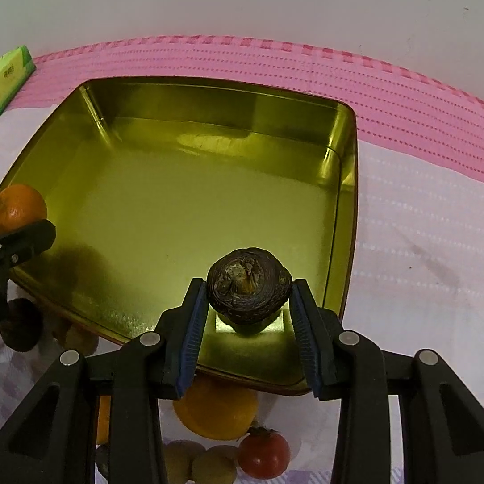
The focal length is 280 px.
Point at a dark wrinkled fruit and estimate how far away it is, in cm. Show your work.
Position in the image: (248, 284)
Edge pixels: (218, 312), (276, 259)
Size in the image = √((276 − 218)² + (312 − 259)²) = 79 px
True size ≈ 3.3 cm
Distance = focal length × true size / size in the image = 280 × 3.3 / 79 = 11.7 cm
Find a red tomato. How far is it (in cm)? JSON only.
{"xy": [263, 441], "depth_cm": 9.9}
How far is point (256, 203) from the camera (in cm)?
18.7
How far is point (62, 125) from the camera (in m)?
0.192
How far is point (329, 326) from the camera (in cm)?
8.5
